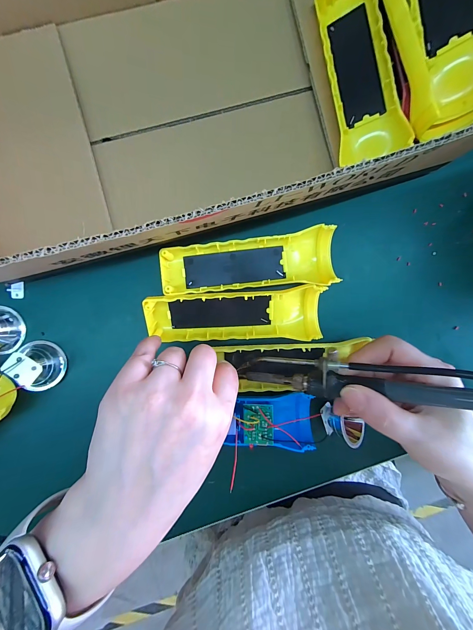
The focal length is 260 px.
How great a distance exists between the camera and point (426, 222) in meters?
0.251

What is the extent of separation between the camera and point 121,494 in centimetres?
13.5

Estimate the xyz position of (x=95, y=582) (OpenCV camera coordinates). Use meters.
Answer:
(-0.071, 0.136, 0.131)

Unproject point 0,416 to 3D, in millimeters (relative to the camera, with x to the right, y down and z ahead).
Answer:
(-196, 84, 214)

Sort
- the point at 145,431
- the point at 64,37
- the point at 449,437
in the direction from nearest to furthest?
the point at 145,431 < the point at 449,437 < the point at 64,37

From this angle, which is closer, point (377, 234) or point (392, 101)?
point (392, 101)

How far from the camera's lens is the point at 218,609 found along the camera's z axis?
0.636 ft

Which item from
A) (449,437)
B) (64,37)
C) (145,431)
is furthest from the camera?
(64,37)

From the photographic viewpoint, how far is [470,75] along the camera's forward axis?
0.588 ft

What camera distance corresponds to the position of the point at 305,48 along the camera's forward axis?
0.224 metres

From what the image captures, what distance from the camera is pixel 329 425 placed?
0.242 meters

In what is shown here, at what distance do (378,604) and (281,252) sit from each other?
0.876 feet

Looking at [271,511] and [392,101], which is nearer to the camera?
[392,101]

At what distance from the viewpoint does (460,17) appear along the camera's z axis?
177 millimetres

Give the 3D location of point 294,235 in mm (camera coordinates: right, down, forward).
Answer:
(51, -70, 226)

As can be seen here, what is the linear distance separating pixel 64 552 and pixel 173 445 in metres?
0.071

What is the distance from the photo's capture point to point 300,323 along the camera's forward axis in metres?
0.247

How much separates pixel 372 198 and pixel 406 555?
11.61 inches

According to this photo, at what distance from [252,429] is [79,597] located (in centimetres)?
14.0

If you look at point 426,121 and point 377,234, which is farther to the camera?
point 377,234

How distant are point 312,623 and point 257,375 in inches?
6.68

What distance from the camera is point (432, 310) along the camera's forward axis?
0.258 metres

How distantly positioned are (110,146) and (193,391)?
0.742ft
